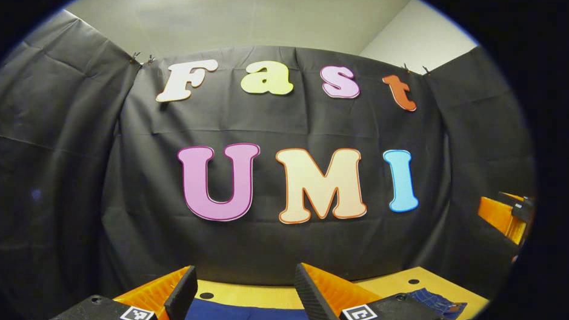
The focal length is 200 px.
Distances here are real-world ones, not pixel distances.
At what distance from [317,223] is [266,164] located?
12.40 inches

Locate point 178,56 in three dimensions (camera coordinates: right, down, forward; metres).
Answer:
(-0.563, -0.727, 0.864)

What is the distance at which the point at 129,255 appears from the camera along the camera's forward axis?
56.5 centimetres

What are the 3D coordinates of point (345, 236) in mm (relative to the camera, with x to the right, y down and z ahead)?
(251, 324, 676)

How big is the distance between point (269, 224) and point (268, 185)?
159 mm

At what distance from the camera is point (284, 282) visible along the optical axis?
640mm

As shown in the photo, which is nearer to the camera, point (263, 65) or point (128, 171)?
point (128, 171)

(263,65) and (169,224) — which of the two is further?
(263,65)

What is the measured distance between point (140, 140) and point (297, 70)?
83.1cm

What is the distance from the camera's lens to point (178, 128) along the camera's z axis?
71.9 centimetres

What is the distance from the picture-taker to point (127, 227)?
60.2 cm

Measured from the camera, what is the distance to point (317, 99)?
33.30 inches

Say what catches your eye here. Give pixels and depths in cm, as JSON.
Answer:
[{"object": "yellow table", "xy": [246, 295], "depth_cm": 54.4}]

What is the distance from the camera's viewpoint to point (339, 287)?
92 millimetres

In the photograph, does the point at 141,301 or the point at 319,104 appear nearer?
the point at 141,301

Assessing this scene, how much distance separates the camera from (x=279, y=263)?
643 mm

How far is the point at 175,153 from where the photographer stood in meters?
0.689

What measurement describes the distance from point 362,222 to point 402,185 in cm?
26.3
